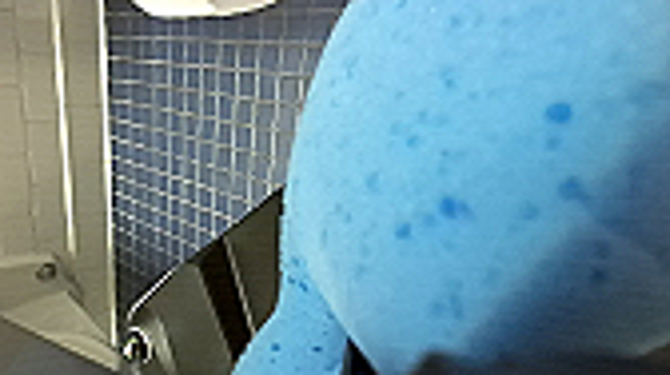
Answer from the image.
Which is further into the scene, the point at (25, 153) or the point at (293, 21)? Answer in a sentence. I think the point at (25, 153).
Can you tell if the point at (293, 117) is closer to the camera than the point at (213, 125)? Yep.
Let me know whether the point at (149, 129) is farther from the camera than 20 inches. Yep.
Estimate the true distance between the point at (261, 65) and the point at (277, 57). Tell me briefly. Estimated: 1.6 inches.
Work out how far the point at (277, 57) is from the camera's viewpoint. Tell me briefly. Close to 25.3 inches.
Camera distance of the point at (261, 65)? Tell me briefly. Roughly 26.1 inches.
If you stretched a string from the point at (25, 153) straight to the point at (293, 117), how long would it be? Tell me briefly. About 27.3 inches.
What's the distance between the point at (213, 125) and the point at (293, 21)? Answer in a sentence. My estimate is 11.0 inches.
